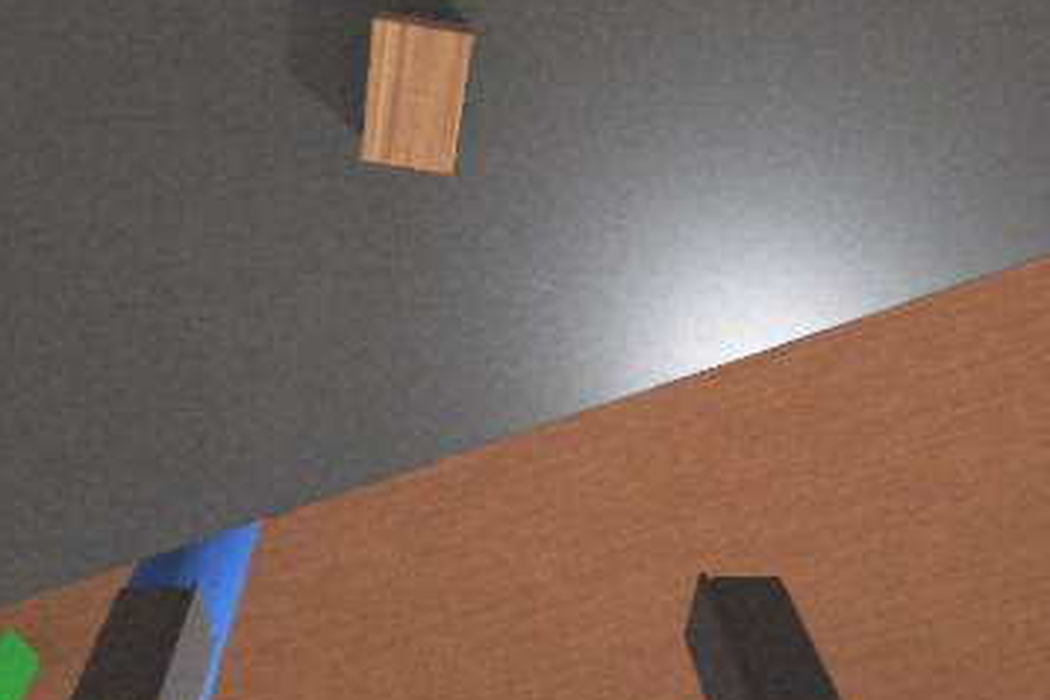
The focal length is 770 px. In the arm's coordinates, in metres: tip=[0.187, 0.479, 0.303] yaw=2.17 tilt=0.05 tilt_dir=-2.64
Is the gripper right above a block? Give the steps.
Block: at (416, 92)
Going straight down, the gripper lands at: (437, 179)
Offset right in the picture ≈ -0.009 m
Offset up in the picture ≈ 0.044 m
Picture right, in the arm's axes = (cos(yaw), sin(yaw)) = (cos(2.17), sin(2.17)) = (-0.564, 0.826)
Picture up, in the arm's axes = (-sin(yaw), cos(yaw)) = (-0.826, -0.564)
Move = offset right × picture right + offset up × picture up = -0.009 × (-0.564, 0.826) + 0.044 × (-0.826, -0.564) = (-0.031, -0.032) m
New position = tip + move = (0.187, 0.479) + (-0.031, -0.032) = (0.156, 0.447) m
Length of the move = √((-0.031)² + (-0.032)²) = 0.045 m
Lined up (within 0.02 m)? 0.045 ≥ 0.02, so no
